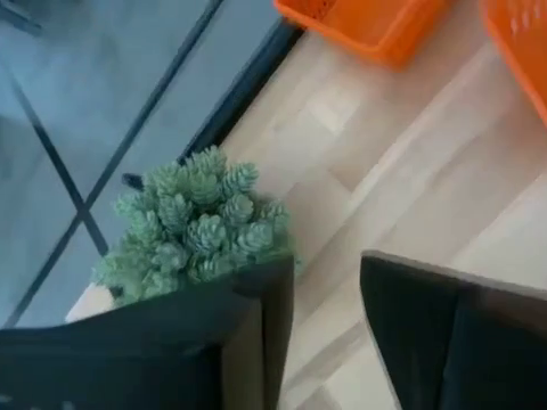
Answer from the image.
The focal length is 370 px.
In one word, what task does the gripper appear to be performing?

Reaching

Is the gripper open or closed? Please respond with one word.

Open

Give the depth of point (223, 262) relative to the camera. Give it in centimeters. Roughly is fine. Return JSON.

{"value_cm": 23}

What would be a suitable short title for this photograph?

Green Succulent Plant on a Wooden Table

